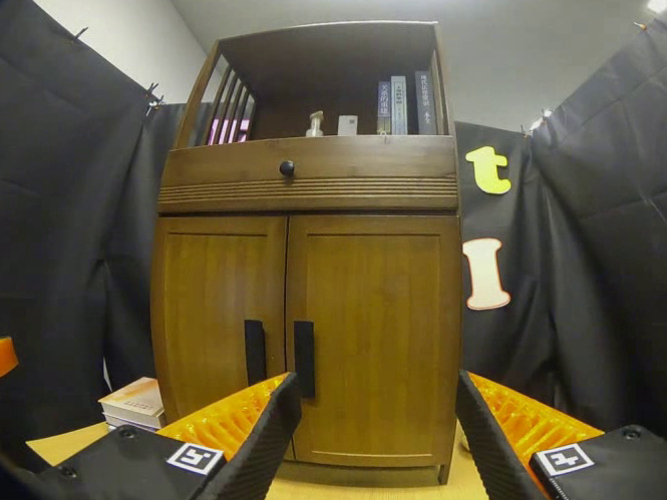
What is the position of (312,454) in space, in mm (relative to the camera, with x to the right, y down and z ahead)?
(-56, 428, 486)

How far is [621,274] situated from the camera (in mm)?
670

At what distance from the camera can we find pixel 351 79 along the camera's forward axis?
82.6cm

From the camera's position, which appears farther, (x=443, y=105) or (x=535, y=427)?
(x=443, y=105)

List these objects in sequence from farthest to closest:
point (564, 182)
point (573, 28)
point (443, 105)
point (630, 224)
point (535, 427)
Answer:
1. point (573, 28)
2. point (564, 182)
3. point (630, 224)
4. point (443, 105)
5. point (535, 427)

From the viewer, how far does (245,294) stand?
520 millimetres

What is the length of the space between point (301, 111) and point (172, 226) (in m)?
0.607

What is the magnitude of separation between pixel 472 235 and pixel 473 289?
0.240 m

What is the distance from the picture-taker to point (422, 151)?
0.507 m

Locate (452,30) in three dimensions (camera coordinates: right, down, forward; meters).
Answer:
(0.677, -1.563, 1.466)

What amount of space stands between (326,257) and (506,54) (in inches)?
82.07

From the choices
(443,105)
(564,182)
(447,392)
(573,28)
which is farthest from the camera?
(573,28)

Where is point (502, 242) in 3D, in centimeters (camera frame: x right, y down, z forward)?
(66.8, -2.9, 116.1)

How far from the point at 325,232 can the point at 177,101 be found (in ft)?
5.265

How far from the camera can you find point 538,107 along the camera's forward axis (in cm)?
138.0

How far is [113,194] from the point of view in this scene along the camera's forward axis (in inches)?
41.93

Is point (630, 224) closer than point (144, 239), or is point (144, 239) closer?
point (630, 224)

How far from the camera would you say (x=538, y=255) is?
1.117m

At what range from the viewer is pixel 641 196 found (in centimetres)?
57.9

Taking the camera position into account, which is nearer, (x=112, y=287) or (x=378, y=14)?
(x=112, y=287)

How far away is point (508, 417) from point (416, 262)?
0.394 m

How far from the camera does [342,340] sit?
1.603ft

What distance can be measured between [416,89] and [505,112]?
45.17 inches
